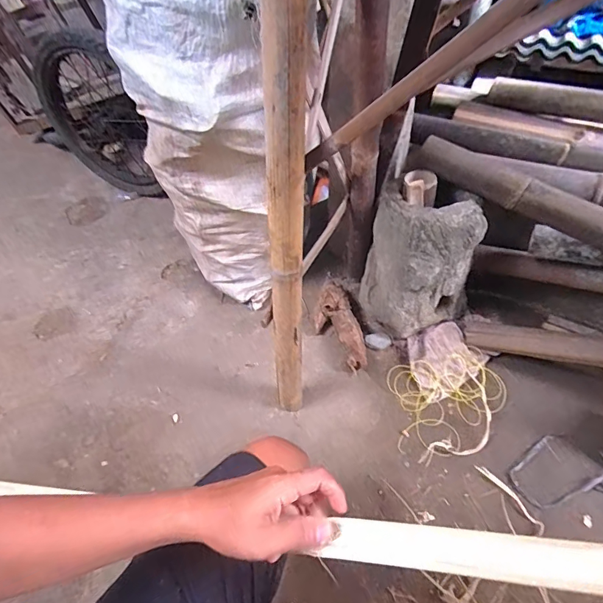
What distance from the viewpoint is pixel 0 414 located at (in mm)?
1018

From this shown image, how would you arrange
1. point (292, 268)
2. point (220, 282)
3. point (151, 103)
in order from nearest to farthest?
point (292, 268), point (151, 103), point (220, 282)

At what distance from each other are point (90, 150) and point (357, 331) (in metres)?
1.256

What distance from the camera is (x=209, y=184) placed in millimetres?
915

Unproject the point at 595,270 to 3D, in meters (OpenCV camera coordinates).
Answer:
(0.667, -0.071, 0.947)

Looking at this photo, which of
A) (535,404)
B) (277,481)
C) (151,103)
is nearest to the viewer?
(277,481)

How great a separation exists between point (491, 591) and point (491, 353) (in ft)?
1.694

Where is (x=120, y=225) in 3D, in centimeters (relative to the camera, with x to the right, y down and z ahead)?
(-65.0, -27.5, 150.7)

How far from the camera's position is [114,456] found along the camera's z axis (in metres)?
0.938

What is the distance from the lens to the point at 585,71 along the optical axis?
1352 millimetres

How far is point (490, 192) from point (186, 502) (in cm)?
82.4

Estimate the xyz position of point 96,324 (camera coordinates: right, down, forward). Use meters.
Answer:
(-0.583, 0.065, 1.189)

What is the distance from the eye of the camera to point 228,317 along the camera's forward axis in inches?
46.76

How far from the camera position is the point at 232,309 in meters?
1.199

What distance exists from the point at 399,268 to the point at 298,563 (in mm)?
638

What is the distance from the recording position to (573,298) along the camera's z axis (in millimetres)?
1112

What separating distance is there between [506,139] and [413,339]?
0.562 metres

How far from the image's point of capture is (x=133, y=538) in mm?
368

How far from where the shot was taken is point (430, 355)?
1.024 m

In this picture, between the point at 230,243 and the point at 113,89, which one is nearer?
the point at 230,243

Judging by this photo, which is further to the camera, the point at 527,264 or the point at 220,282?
the point at 220,282

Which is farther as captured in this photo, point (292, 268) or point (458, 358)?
point (458, 358)

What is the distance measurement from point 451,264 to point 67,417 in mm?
966
